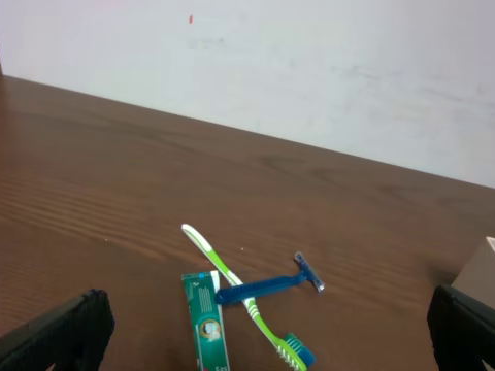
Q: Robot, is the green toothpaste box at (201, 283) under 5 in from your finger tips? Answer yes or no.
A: No.
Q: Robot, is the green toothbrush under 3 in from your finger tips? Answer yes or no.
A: No.
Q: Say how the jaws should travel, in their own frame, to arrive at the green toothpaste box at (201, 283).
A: 2.1 in left, 5.2 in down, 6.0 in forward.
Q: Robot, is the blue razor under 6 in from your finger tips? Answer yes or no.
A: No.
